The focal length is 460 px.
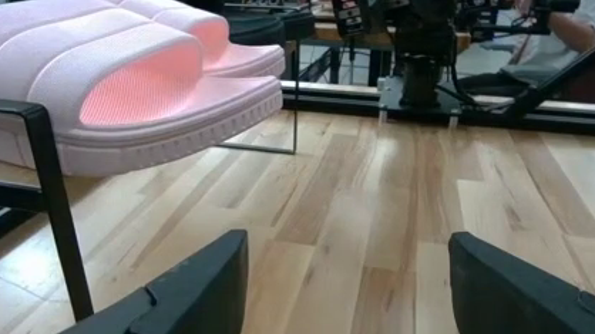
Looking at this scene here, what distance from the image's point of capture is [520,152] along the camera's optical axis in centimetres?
61.6

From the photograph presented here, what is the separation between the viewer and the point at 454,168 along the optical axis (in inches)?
22.27

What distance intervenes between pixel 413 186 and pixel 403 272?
16.3cm

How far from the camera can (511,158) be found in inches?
23.43

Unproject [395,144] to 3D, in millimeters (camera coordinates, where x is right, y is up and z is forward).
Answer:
(136, 31, 641)

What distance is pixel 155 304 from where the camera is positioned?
6.9cm

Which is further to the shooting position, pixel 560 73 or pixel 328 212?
pixel 560 73

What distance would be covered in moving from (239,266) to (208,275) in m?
0.015

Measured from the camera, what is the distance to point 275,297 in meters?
0.350

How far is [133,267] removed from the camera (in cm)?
38.4

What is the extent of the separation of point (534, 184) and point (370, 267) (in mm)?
268

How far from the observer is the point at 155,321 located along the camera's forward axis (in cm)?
6.5

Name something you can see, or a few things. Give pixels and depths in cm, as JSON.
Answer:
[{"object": "pink slides", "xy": [110, 50], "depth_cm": 20.4}]

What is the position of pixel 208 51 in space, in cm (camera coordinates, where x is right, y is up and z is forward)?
(-5.8, 7.5, 30.3)

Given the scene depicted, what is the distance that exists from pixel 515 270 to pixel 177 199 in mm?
444

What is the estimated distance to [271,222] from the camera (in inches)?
17.78

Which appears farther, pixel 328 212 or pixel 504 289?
pixel 328 212
